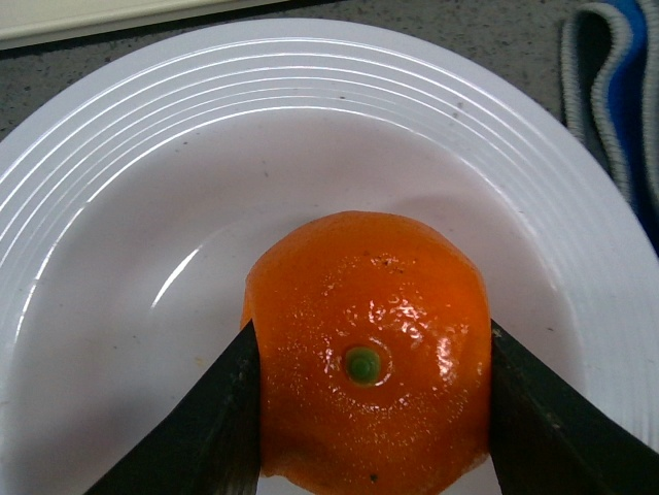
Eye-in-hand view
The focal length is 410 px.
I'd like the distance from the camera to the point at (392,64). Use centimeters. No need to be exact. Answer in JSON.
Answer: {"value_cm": 13}
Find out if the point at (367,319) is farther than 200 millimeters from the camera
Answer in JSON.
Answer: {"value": false}
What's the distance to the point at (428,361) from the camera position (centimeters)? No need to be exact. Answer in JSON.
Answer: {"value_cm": 8}
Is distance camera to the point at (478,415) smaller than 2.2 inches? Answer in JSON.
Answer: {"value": false}
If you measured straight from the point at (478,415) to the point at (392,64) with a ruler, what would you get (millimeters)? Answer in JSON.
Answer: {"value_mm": 104}
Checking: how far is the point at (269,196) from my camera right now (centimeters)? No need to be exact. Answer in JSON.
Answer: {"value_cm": 14}
